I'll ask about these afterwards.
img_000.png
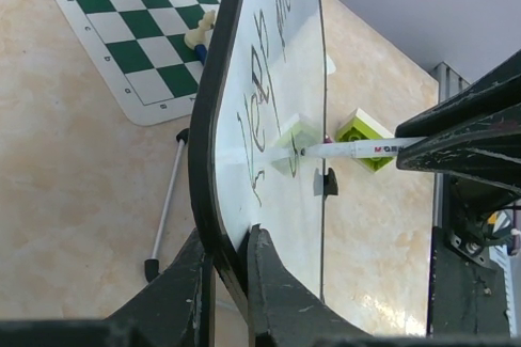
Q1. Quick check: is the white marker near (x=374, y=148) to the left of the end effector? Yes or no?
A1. no

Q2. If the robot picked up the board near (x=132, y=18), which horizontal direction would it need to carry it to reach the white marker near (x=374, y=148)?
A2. right

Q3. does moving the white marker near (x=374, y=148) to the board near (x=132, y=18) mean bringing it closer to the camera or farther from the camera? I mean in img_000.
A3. farther

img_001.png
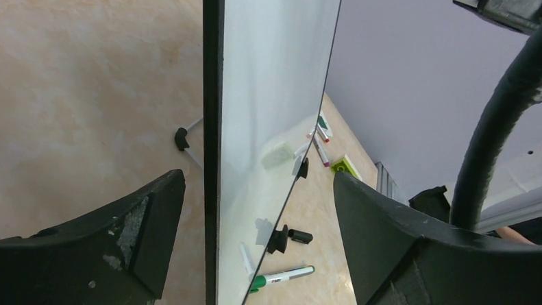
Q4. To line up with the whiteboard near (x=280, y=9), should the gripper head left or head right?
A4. right

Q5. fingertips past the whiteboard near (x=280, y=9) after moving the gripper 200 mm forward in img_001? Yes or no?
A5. yes

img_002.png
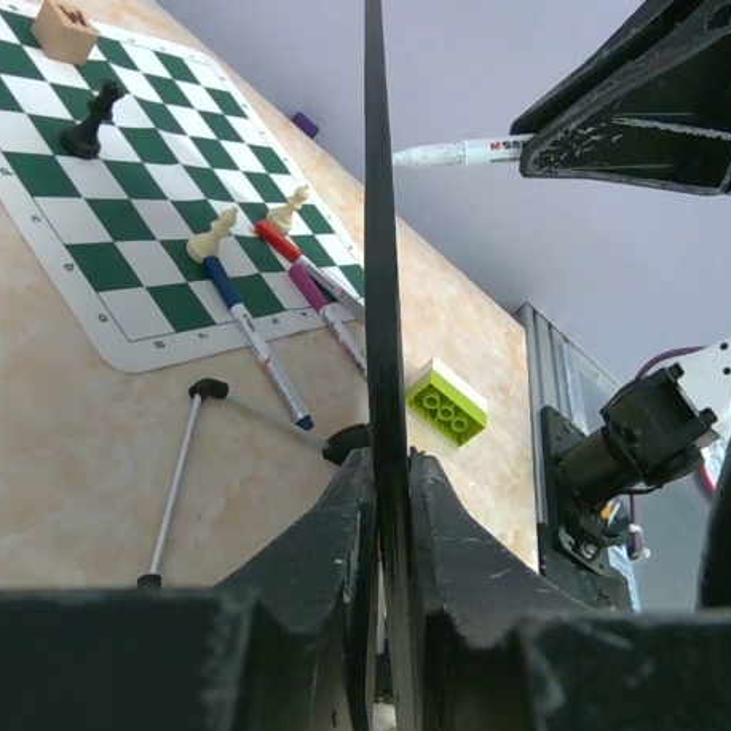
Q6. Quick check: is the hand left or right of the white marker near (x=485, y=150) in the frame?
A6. left

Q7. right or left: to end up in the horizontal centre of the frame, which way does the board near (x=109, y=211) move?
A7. right

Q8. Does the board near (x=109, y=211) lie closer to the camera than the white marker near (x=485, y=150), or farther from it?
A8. farther

